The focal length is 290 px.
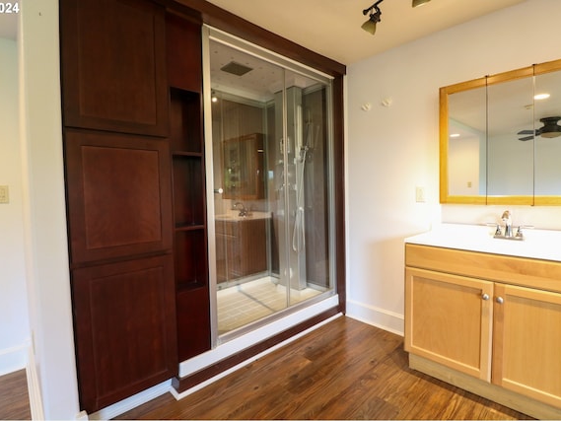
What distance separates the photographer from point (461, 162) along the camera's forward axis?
2.04 m

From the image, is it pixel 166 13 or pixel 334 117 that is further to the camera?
pixel 334 117

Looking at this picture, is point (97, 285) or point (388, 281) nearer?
point (97, 285)

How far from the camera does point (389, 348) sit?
2.23 metres

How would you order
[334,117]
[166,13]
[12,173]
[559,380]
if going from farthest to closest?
[334,117], [12,173], [166,13], [559,380]

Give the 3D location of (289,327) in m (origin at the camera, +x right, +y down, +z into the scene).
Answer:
(0.08, 0.97, 2.41)

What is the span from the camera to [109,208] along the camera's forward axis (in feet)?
4.94

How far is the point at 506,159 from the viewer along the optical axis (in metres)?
1.86

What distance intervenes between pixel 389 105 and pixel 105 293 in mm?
2424

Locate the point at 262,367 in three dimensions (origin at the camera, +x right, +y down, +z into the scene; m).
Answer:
(-0.12, 1.10, 2.06)

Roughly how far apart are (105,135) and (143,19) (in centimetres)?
67

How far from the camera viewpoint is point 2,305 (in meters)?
2.13

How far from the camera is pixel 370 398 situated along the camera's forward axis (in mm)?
1707

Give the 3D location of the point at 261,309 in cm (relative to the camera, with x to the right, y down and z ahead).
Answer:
(-16, 86, 257)

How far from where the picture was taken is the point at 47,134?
53.3 inches

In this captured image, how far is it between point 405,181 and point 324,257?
43.2 inches

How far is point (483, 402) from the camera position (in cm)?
163

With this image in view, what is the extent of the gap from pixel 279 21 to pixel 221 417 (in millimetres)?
2474

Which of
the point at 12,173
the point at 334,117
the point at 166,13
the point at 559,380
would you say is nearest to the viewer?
the point at 559,380

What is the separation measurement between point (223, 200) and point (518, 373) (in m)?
2.32

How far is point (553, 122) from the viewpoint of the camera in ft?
5.57

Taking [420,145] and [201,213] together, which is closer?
[201,213]

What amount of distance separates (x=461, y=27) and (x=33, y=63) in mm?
2558
